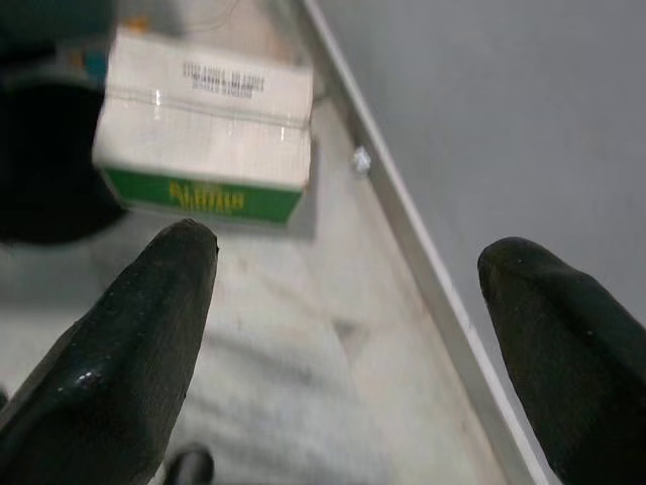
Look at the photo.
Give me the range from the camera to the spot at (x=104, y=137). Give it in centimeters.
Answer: About 52.6 centimeters from the camera.
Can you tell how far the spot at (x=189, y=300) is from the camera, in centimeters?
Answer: It's roughly 7.6 centimeters from the lens.
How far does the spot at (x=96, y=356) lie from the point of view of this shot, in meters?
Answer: Close to 0.056 meters.
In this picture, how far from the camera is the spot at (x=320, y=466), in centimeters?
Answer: The depth is 62.4 centimeters.
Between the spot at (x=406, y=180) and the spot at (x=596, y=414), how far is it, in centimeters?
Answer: roughly 60.5 centimeters
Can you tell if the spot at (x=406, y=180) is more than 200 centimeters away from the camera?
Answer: no
